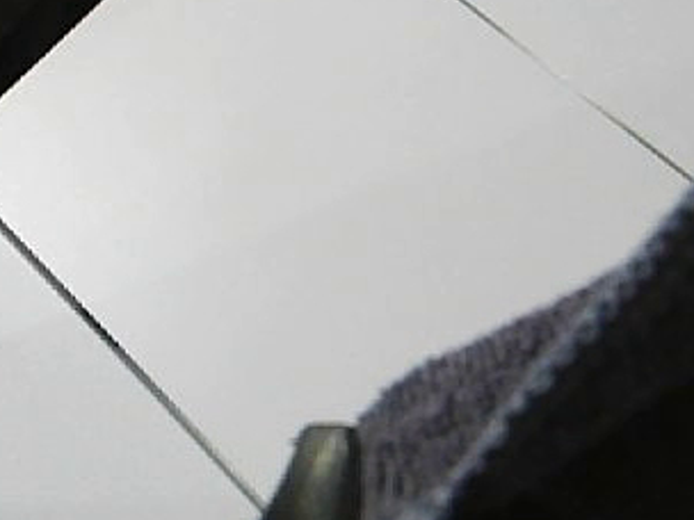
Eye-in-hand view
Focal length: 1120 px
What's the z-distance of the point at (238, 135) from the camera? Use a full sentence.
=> Measured from the camera, the point at (238, 135) is 96.0cm away.
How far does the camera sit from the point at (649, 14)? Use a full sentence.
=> The distance between the lens and the point at (649, 14) is 90.7cm.
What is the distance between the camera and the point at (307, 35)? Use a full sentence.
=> The z-distance from the camera to the point at (307, 35) is 97.3cm.
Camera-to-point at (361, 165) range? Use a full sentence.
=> The point at (361, 165) has a depth from the camera of 92.8cm.
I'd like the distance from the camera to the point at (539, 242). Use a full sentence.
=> By my estimate, the point at (539, 242) is 87.9cm from the camera.
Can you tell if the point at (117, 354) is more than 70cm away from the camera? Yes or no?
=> yes
